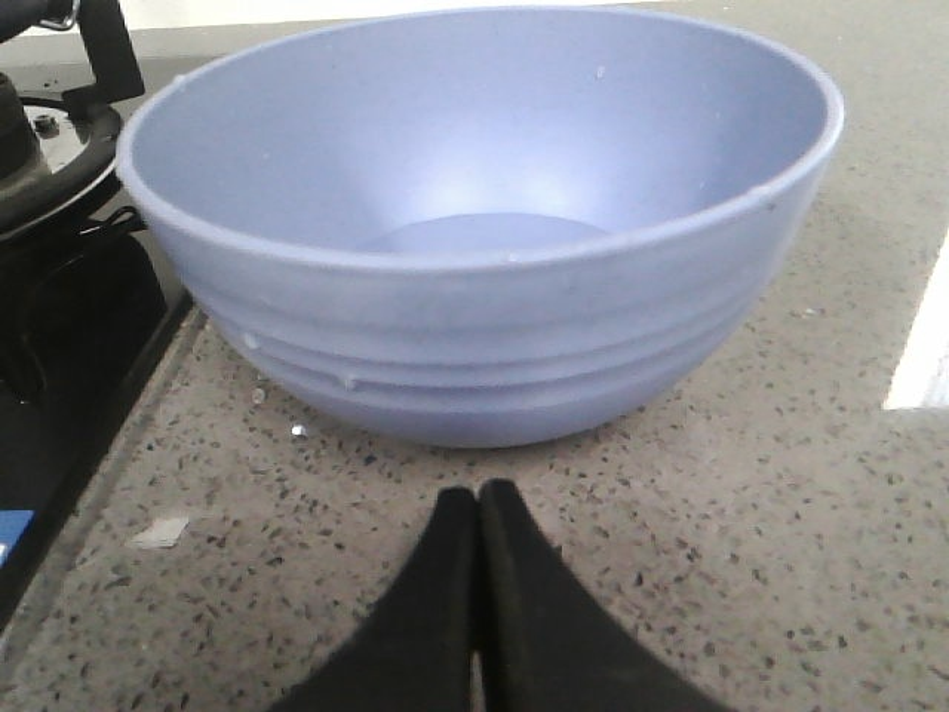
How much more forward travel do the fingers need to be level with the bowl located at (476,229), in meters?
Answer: 0.136
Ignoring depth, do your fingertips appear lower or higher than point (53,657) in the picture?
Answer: higher
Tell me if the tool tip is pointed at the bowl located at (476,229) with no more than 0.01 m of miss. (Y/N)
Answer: N
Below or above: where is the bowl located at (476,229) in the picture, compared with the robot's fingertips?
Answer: above
